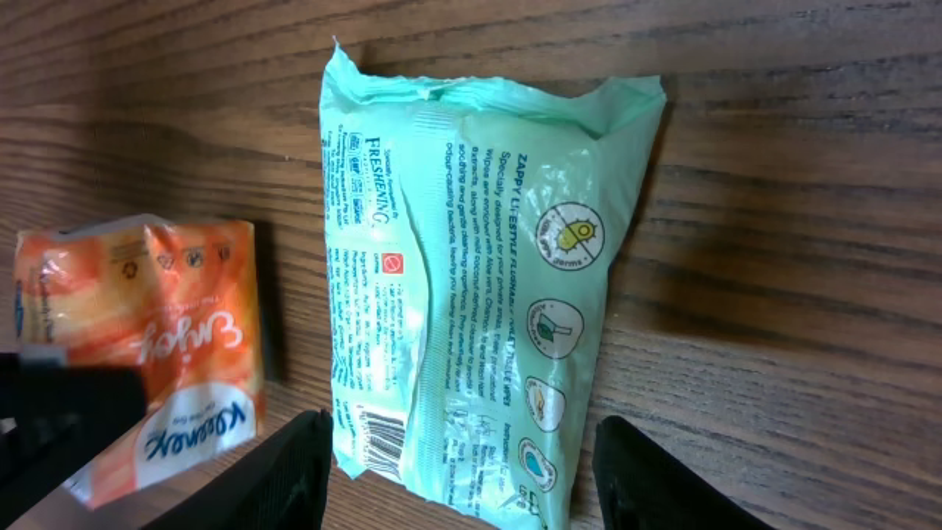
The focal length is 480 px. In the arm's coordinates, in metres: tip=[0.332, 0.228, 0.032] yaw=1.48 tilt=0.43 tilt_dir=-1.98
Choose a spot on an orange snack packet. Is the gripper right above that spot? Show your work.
Orange snack packet: pixel (139, 287)
Spot straight below the gripper: (499, 391)
Error right in the picture ≈ -0.099 m
Error up in the picture ≈ 0.017 m
Picture right, in the arm's axes = (cos(yaw), sin(yaw)) = (cos(1.48), sin(1.48)) = (0.091, 0.996)
Picture up, in the arm's axes = (-sin(yaw), cos(yaw)) = (-0.996, 0.091)
Move = error right * picture right + error up * picture up = -0.099 * (0.091, 0.996) + 0.017 * (-0.996, 0.091) = (-0.026, -0.097) m
Goal = tip + move = (0.332, 0.228) + (-0.026, -0.097) = (0.306, 0.131) m
Length of the move = sqrt((-0.026)^2 + (-0.097)^2) = 0.100 m
Lined up (within 0.02 m)? 0.100 >= 0.02, so no
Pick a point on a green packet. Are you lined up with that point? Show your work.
Green packet: pixel (486, 170)
Spot straight below the gripper: (499, 391)
Error right in the picture ≈ -0.002 m
Error up in the picture ≈ 0.052 m
Picture right, in the arm's axes = (cos(yaw), sin(yaw)) = (cos(1.48), sin(1.48)) = (0.091, 0.996)
Picture up, in the arm's axes = (-sin(yaw), cos(yaw)) = (-0.996, 0.091)
Move = error right * picture right + error up * picture up = -0.002 * (0.091, 0.996) + 0.052 * (-0.996, 0.091) = (-0.052, 0.003) m
Goal = tip + move = (0.332, 0.228) + (-0.052, 0.003) = (0.280, 0.231) m
Length of the move = sqrt((-0.052)^2 + 0.003^2) = 0.052 m
Lined up (within 0.02 m)? 0.052 >= 0.02, so no
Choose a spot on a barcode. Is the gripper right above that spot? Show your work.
Barcode: pixel (384, 429)
Spot straight below the gripper: (499, 391)
Error right in the picture ≈ -0.036 m
Error up in the picture ≈ -0.024 m
Picture right, in the arm's axes = (cos(yaw), sin(yaw)) = (cos(1.48), sin(1.48)) = (0.091, 0.996)
Picture up, in the arm's axes = (-sin(yaw), cos(yaw)) = (-0.996, 0.091)
Move = error right * picture right + error up * picture up = -0.036 * (0.091, 0.996) + (-0.024) * (-0.996, 0.091) = (0.021, -0.038) m
Goal = tip + move = (0.332, 0.228) + (0.021, -0.038) = (0.353, 0.190) m
Length of the move = sqrt(0.021^2 + (-0.038)^2) = 0.043 m
Lined up (within 0.02 m)? 0.043 >= 0.02, so no
